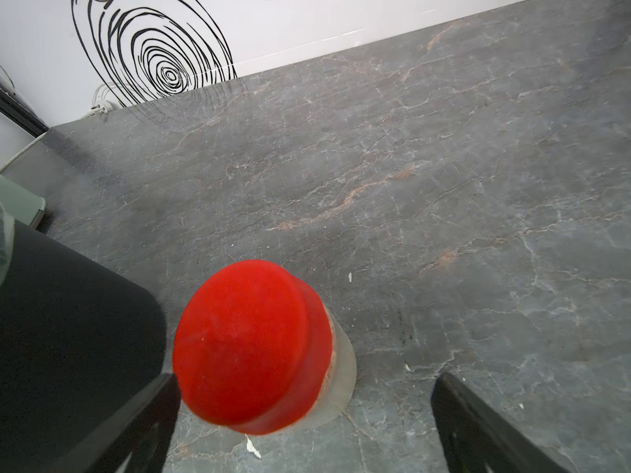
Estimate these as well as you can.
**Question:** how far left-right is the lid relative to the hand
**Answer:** Left by 2.3 centimeters.

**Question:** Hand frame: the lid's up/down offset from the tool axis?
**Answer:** Up by 0.3 centimeters.

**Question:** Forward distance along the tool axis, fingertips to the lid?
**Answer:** Around 1.4 centimeters.

